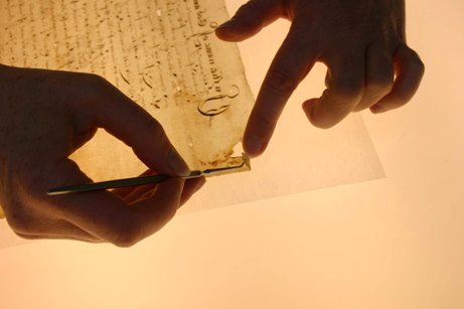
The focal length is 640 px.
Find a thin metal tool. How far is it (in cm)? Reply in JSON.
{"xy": [135, 180], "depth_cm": 43.7}
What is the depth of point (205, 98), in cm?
57.4
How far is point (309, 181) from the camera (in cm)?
56.4
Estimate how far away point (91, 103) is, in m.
0.438
